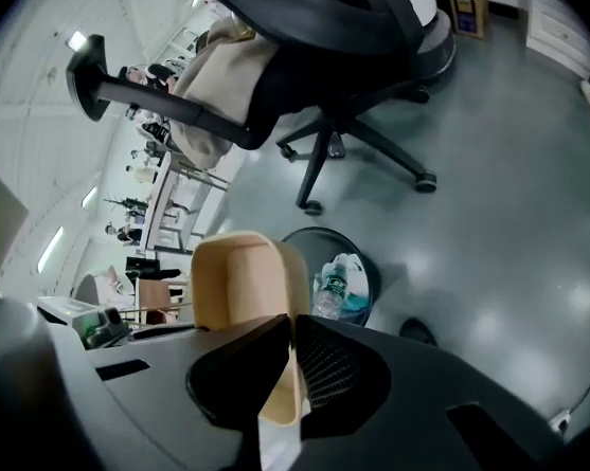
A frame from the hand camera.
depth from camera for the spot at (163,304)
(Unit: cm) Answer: 132.7 cm
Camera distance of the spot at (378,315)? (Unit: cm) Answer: 42.2 cm
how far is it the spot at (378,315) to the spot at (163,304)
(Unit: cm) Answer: 192.6 cm
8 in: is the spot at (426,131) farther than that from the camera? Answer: yes
